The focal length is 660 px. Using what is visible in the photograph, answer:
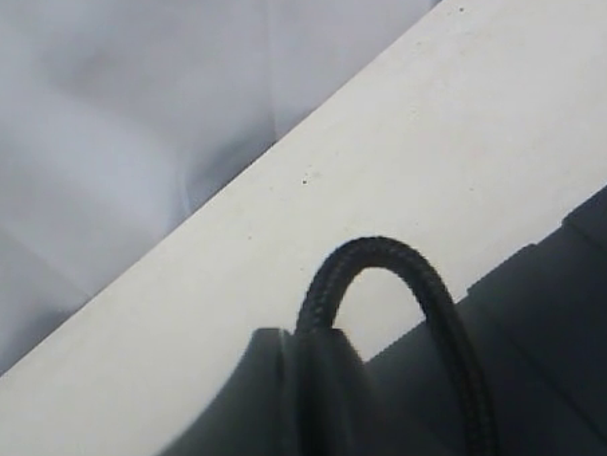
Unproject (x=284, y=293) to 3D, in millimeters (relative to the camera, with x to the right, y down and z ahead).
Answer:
(-9, 32, 327)

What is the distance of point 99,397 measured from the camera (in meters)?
0.347

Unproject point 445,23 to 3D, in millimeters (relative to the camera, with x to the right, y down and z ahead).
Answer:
(84, -120, 390)

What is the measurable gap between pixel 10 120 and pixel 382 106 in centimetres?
19.4

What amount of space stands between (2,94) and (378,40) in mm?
210

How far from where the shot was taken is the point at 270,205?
0.369m

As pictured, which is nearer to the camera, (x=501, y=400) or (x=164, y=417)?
(x=501, y=400)

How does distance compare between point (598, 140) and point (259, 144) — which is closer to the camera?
point (598, 140)

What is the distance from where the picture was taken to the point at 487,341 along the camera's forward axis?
19.7cm

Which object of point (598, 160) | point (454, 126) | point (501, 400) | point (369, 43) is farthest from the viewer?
point (369, 43)

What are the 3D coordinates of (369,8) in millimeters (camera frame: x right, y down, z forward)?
(38, -127, 384)

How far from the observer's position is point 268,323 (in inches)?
12.63

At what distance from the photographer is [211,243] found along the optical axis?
373mm

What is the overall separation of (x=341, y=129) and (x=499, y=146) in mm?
96

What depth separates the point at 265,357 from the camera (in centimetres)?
11.3

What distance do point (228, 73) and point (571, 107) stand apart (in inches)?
7.11

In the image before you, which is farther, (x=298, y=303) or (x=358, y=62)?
(x=358, y=62)

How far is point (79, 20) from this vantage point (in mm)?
320

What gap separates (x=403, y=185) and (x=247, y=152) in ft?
0.382

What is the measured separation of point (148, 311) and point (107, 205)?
0.065m

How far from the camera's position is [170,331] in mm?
349

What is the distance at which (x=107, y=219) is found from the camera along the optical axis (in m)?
0.380

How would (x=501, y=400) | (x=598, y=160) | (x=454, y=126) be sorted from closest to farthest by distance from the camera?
1. (x=501, y=400)
2. (x=598, y=160)
3. (x=454, y=126)
